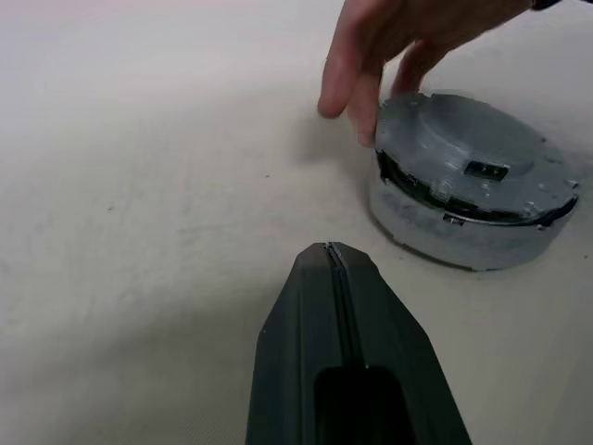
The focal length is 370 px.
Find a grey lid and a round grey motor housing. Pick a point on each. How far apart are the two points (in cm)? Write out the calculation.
Grey lid: at (459, 153), depth ~ 14.5 cm
Round grey motor housing: at (463, 233), depth ~ 14.2 cm
Offset in the image plane ~ 3.2 cm
Depth offset = 14.5 - 14.2 = 0.3 cm
Total distance = sqrt(offset in the image plane**2 + depth offset**2) = sqrt(3.2**2 + 0.3**2) = 3.2 cm
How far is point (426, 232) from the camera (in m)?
0.150
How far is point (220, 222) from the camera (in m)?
0.183
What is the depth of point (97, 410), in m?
0.117
